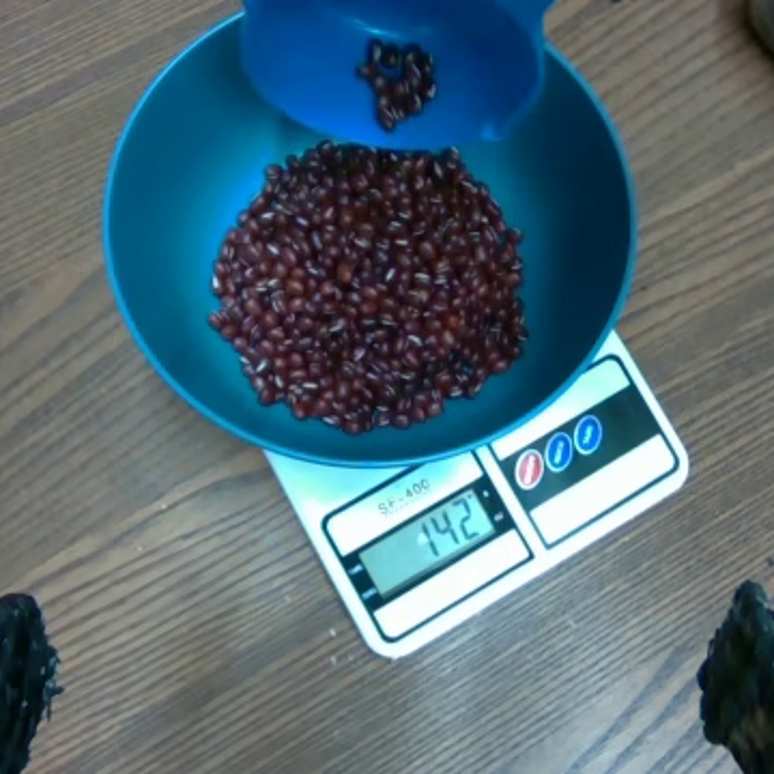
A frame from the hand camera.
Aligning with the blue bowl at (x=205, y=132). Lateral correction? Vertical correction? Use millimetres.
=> 68 millimetres left, 45 millimetres up
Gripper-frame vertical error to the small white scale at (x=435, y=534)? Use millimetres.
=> 102 millimetres down
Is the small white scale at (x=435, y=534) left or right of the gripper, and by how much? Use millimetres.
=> 18 millimetres right
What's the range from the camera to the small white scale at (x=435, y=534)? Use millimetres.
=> approximately 278 millimetres
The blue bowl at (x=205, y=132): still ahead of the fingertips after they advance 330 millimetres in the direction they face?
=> no
